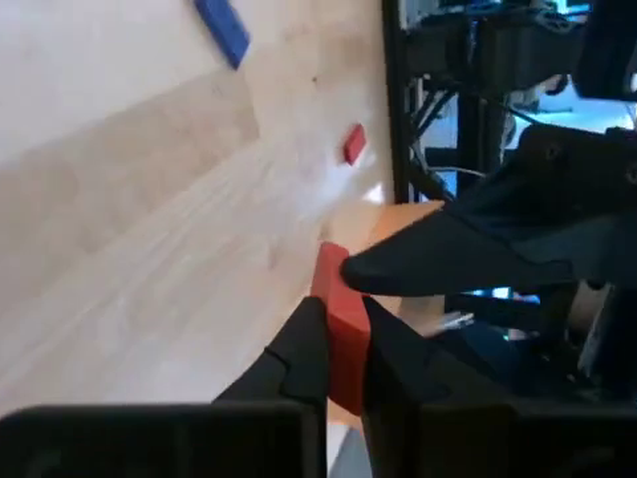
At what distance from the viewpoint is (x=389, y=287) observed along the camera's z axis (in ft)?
0.353

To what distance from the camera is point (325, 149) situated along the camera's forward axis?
373 millimetres

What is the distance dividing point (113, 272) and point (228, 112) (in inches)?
4.48

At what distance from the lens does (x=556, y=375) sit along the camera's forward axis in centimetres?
14.4

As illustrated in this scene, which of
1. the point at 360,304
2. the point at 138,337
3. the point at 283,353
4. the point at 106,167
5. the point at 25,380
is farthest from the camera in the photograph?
the point at 138,337

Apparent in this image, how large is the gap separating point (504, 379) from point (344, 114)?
0.310m

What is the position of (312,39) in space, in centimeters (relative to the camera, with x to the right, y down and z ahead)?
(-0.5, -15.2, 32.7)

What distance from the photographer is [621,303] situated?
0.449 feet

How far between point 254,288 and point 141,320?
9.8cm

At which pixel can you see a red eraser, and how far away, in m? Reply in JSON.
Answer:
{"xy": [339, 325], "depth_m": 0.087}

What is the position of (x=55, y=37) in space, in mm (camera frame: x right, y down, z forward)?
(-95, -72, 149)

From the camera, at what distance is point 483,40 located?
1.510 feet

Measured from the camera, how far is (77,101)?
0.160 m

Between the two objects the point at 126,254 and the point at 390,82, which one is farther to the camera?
the point at 390,82

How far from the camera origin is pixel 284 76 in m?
0.297

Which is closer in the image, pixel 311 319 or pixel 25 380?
pixel 311 319

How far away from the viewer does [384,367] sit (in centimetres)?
7.3

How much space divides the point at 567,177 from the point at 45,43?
17.5 centimetres
